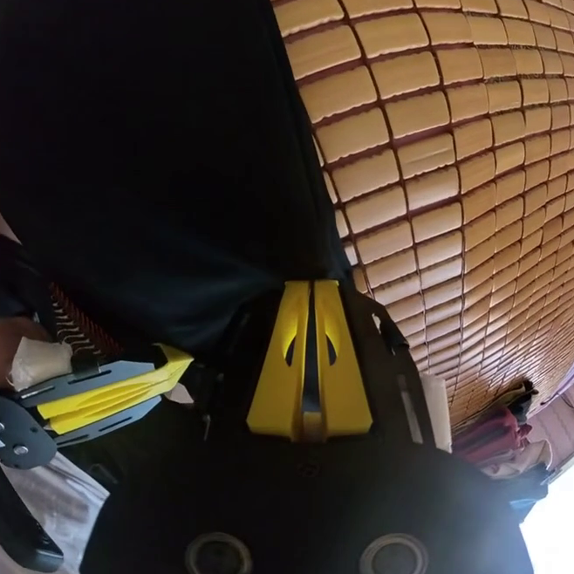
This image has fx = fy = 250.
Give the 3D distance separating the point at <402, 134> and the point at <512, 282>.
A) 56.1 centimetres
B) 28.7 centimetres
B
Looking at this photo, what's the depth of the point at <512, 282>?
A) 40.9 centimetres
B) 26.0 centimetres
B
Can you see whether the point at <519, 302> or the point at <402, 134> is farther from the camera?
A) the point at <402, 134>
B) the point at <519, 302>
B
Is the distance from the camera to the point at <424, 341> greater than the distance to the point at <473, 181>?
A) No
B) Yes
B
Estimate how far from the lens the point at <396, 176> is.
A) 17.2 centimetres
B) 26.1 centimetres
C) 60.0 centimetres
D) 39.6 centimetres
A
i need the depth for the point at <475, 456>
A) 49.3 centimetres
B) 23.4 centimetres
A
